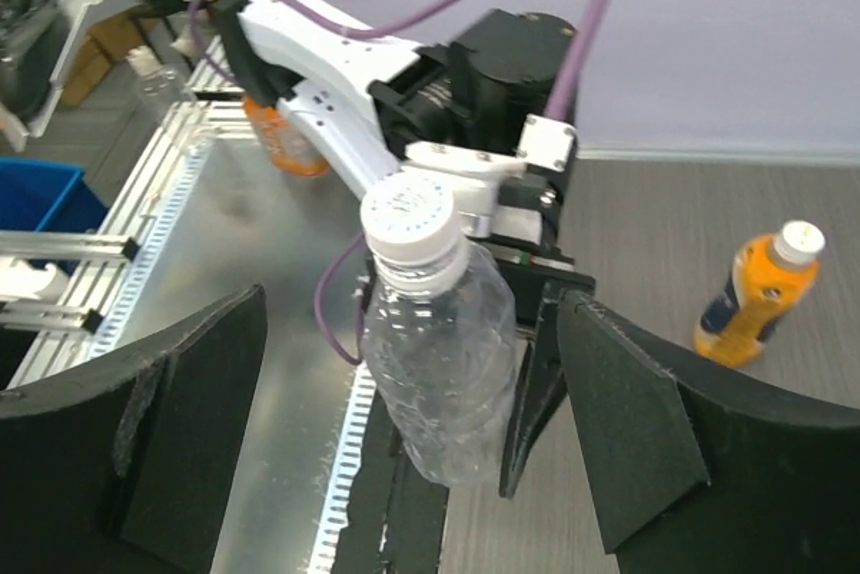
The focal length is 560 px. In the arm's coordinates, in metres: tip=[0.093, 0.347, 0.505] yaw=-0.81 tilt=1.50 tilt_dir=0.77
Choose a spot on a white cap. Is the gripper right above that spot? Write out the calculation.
White cap: pixel (800, 241)
Where the gripper would land: (438, 398)
Offset right in the picture ≈ 0.269 m
Offset up in the picture ≈ 0.175 m
Picture right, in the arm's axes = (cos(yaw), sin(yaw)) = (cos(-0.81), sin(-0.81)) = (0.689, -0.724)
Picture up, in the arm's axes = (-sin(yaw), cos(yaw)) = (0.724, 0.689)
Move = offset right × picture right + offset up × picture up = 0.269 × (0.689, -0.724) + 0.175 × (0.724, 0.689) = (0.312, -0.074) m
Target = tip + move = (0.093, 0.347) + (0.312, -0.074) = (0.405, 0.273) m
Length of the move = √(0.312² + (-0.074)²) = 0.321 m
Lined up (within 0.02 m)? 0.321 ≥ 0.02, so no
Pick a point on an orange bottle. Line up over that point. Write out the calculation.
Orange bottle: pixel (776, 269)
Where the gripper would land: (438, 398)
Offset right in the picture ≈ 0.259 m
Offset up in the picture ≈ 0.169 m
Picture right, in the arm's axes = (cos(yaw), sin(yaw)) = (cos(-0.81), sin(-0.81)) = (0.689, -0.724)
Picture up, in the arm's axes = (-sin(yaw), cos(yaw)) = (0.724, 0.689)
Move = offset right × picture right + offset up × picture up = 0.259 × (0.689, -0.724) + 0.169 × (0.724, 0.689) = (0.301, -0.071) m
Target = tip + move = (0.093, 0.347) + (0.301, -0.071) = (0.394, 0.276) m
Length of the move = √(0.301² + (-0.071)²) = 0.309 m
Already lined up (within 0.02 m)? 0.309 ≥ 0.02, so no
